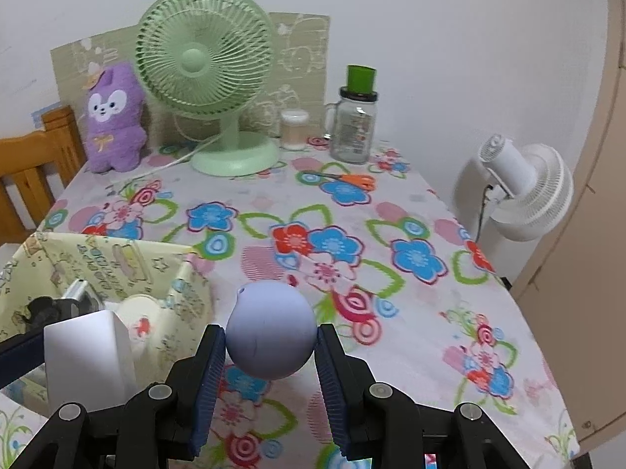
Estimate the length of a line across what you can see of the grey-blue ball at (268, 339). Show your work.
True size ~ 3.9 cm
Endpoints: (255, 377), (288, 285)
Size in the image = sqrt((288 - 255)**2 + (377 - 285)**2) = 98 px
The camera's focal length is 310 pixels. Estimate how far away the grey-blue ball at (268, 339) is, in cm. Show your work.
Depth = focal length * true size / size in the image = 310 * 3.9 / 98 = 12.3 cm
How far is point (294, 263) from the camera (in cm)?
35.3
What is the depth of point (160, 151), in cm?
59.8
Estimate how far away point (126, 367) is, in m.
0.113
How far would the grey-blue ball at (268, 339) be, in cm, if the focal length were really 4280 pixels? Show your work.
Depth = focal length * true size / size in the image = 4280 * 3.9 / 98 = 170.3 cm
